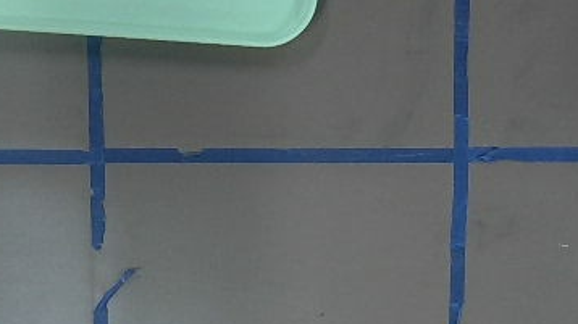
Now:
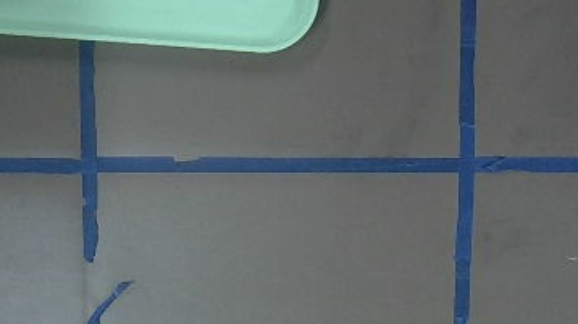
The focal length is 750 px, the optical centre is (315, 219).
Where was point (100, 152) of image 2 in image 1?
[107, 143]
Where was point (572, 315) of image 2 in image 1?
[564, 300]
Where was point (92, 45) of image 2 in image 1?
[100, 40]
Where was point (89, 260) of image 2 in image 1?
[97, 248]
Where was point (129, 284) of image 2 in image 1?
[135, 271]
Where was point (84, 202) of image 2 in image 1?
[92, 192]
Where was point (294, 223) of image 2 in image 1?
[294, 211]
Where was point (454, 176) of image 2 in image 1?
[449, 166]
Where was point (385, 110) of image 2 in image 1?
[381, 102]
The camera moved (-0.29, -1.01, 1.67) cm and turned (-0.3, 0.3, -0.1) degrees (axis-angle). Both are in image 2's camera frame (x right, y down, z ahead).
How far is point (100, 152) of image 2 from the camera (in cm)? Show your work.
Match in image 1: (107, 143)
Lens distortion: small
Corrected for the turn = (107, 143) rotated by (0.3, -0.3, 0.1) degrees = (103, 139)
Shift in y = 139 - 152 = -13 px
Pixels from centre = 139 - 219 = -80 px
Depth = (focal length × move down - pixels from centre × move ahead) / shift = (750 × (-1.01) - (-80) × 1.67) / (-13) = (-757.5 - (-133.6)) / (-13) = -623.9 / (-13) = 48.0 cm
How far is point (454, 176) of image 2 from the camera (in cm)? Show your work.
Match in image 1: (449, 166)
Lens distortion: small
Corrected for the turn = (449, 166) rotated by (0.3, -0.3, 0.1) degrees = (445, 162)
Shift in y = 162 - 176 = -14 px
Pixels from centre = 162 - 219 = -57 px
Depth = (focal length × move down - pixels from centre × move ahead) / shift = (750 × (-1.01) - (-57) × 1.67) / (-14) = (-757.5 - (-95.19)) / (-14) = -662.31 / (-14) = 47.3 cm
